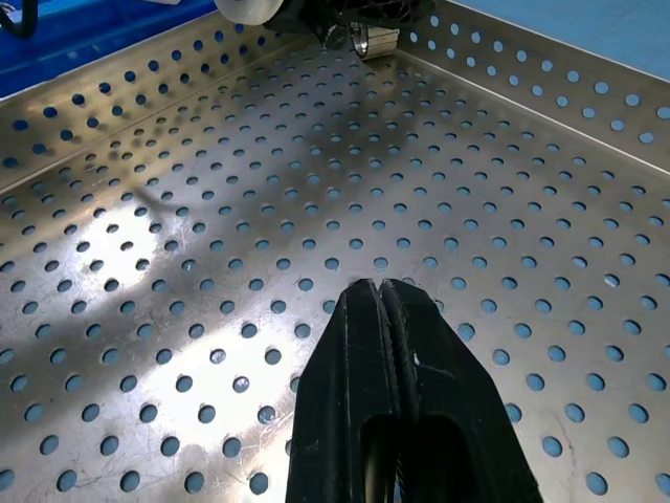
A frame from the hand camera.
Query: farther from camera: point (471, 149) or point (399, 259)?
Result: point (471, 149)
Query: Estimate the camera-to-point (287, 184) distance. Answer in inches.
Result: approximately 8 inches
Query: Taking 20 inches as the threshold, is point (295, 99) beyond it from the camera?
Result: nope
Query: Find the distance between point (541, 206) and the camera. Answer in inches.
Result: approximately 8 inches
